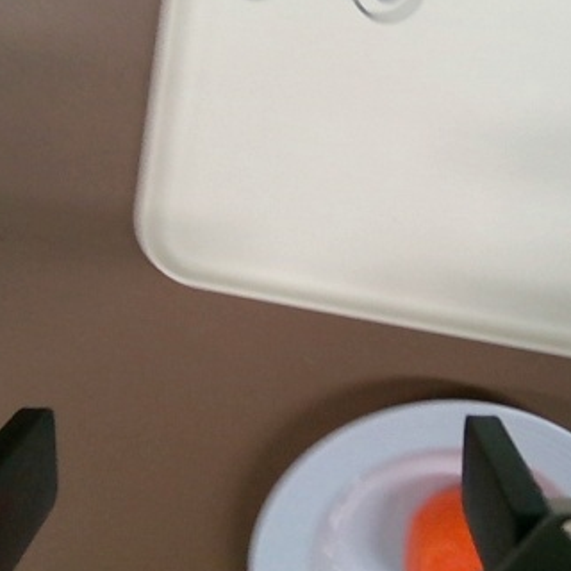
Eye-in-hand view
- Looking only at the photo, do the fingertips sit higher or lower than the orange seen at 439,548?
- Higher.
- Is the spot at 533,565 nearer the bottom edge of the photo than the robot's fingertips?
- Yes.
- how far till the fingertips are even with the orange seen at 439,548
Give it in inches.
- About 7 inches.
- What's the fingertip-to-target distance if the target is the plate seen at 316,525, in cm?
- About 25 centimetres.
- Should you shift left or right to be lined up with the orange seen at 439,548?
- Right.
